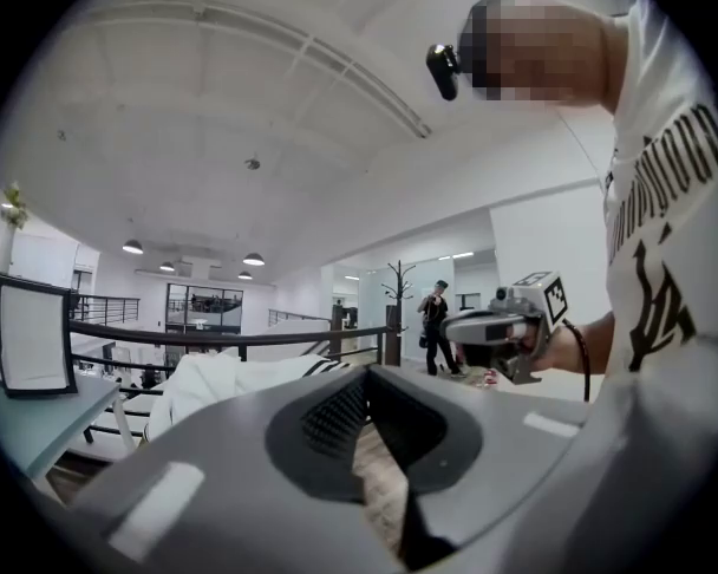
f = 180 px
1. Find the distance between pixel 431,318 and the camera.
(A) 4.68 m
(B) 3.13 m
(B) 3.13 m
2. hey which is further back, pixel 391,222 or pixel 200,284
(A) pixel 200,284
(B) pixel 391,222
(A) pixel 200,284
3. For this image, determine the depth of pixel 514,272.
(A) 2.40 m
(B) 1.21 m
(B) 1.21 m
